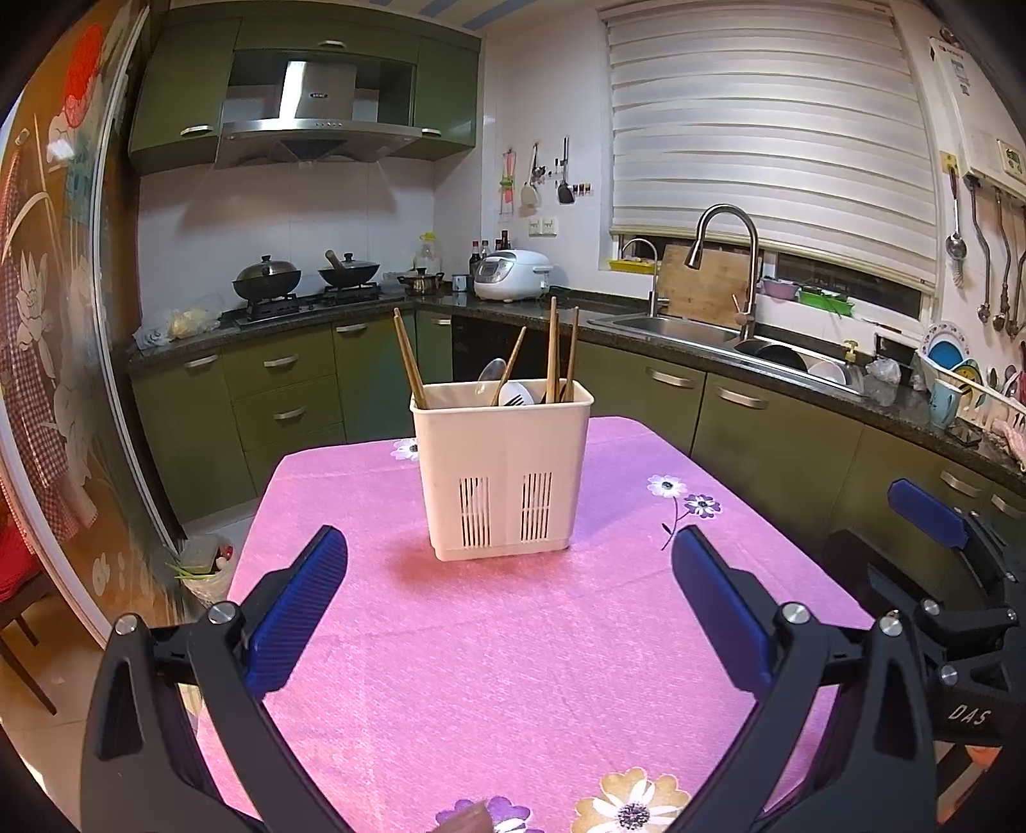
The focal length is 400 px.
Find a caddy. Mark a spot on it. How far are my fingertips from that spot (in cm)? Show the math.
Where the fingertips would meet: pixel (508, 524), depth ≈ 13.1 cm
Caddy: pixel (502, 471), depth ≈ 32.4 cm
Forward = object depth - fingertip depth = 32.4 - 13.1 = 19.3 cm
Right of the fingertips ≈ -0.5 cm
Down from the fingertips ≈ 0.6 cm
Total distance = sqrt(forward^2 + right^2 + down^2) = sqrt(19.3^2 + (-0.5)^2 + 0.6^2) = 19.3 cm
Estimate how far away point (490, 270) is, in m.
1.508
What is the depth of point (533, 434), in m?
0.313
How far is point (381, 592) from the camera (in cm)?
31.6
